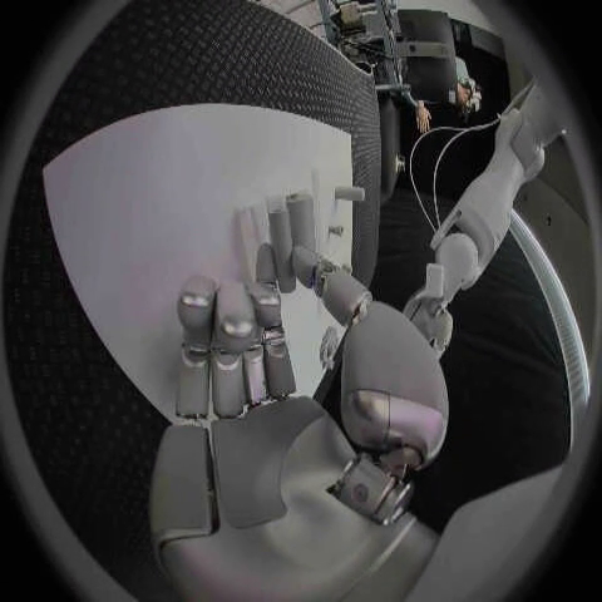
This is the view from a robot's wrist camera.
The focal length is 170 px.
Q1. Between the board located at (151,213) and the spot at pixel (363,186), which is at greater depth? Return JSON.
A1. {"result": "spot at pixel (363,186)"}

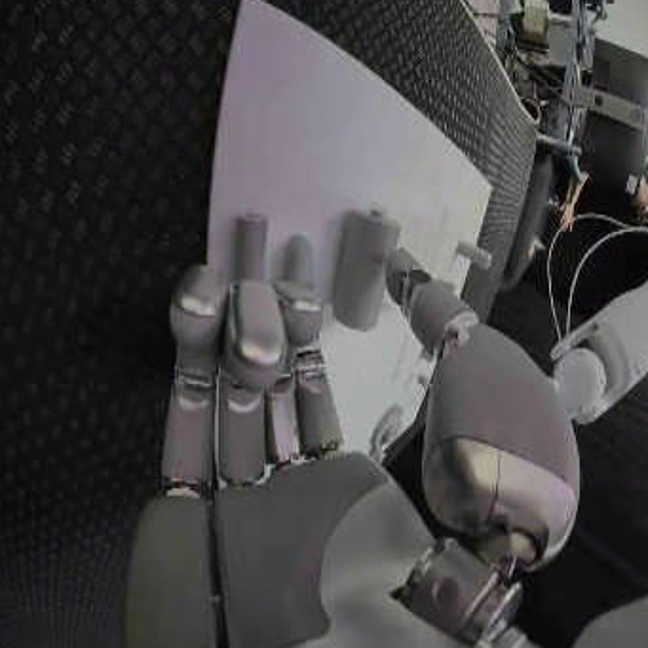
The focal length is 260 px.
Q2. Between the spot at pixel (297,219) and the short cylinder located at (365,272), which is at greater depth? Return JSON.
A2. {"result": "short cylinder located at (365,272)"}

